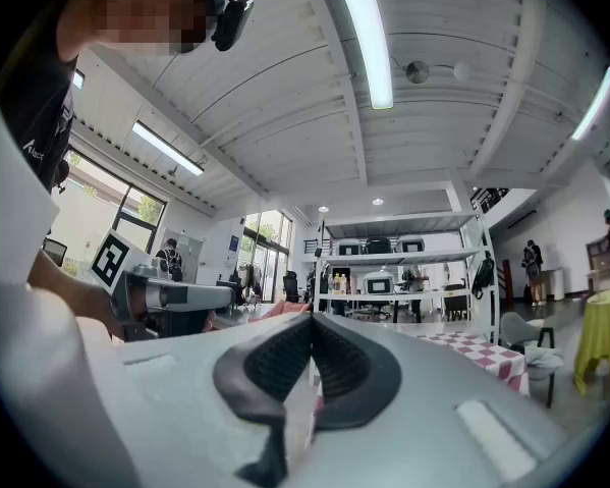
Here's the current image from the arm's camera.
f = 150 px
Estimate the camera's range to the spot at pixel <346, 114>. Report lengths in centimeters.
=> about 140.8 cm
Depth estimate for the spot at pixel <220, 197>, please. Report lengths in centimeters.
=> about 334.4 cm
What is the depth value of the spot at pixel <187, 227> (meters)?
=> about 3.250 m
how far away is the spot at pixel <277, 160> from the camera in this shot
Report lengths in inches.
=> about 87.4 in
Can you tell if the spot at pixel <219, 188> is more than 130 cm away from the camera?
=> yes
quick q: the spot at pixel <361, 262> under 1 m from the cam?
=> no
